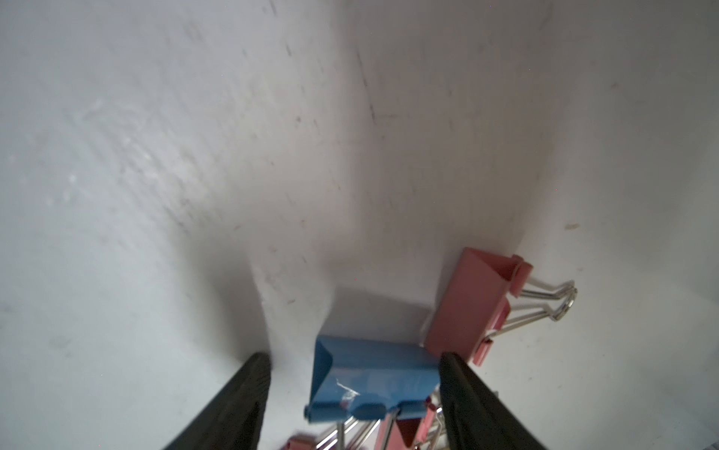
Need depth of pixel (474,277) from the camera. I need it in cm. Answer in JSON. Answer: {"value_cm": 9.5}
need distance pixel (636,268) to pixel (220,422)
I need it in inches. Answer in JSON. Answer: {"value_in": 8.0}
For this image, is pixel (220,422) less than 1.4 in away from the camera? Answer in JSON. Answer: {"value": false}
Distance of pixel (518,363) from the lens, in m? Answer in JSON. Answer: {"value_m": 0.148}
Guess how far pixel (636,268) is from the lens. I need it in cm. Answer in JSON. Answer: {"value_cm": 13.8}
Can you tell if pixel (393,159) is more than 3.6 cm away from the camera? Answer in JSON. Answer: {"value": true}
